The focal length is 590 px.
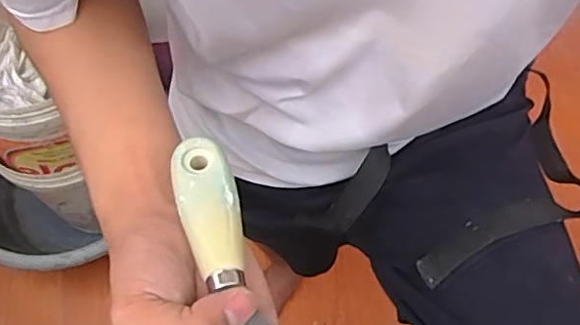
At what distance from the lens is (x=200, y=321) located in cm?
24.0

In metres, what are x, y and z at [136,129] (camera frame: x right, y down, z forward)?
(-0.087, -0.019, 0.329)

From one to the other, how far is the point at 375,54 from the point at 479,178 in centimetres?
14.7

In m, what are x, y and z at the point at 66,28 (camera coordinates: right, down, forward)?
(-0.138, -0.083, 0.360)

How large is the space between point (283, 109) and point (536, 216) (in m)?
0.207

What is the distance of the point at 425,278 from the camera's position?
18.17 inches

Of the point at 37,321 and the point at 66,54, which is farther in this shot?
the point at 37,321

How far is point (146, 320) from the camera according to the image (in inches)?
9.48

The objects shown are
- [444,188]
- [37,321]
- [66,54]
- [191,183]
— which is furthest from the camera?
[37,321]

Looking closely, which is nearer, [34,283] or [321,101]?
[321,101]

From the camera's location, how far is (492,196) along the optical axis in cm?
46.4

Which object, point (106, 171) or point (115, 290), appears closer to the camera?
point (115, 290)

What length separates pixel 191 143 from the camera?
0.304 m

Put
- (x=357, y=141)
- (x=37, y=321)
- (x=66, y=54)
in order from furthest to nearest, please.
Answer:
(x=37, y=321)
(x=357, y=141)
(x=66, y=54)

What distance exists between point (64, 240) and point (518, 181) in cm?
122.0

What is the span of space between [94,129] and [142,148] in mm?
36

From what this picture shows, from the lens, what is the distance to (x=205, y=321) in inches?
9.45

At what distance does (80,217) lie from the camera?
133.0 cm

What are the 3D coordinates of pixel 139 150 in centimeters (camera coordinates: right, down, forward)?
(-8.3, -0.6, 32.1)

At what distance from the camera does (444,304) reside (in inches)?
17.47

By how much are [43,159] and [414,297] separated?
0.836 meters

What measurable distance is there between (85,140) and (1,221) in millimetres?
1172

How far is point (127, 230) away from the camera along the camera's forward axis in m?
0.286
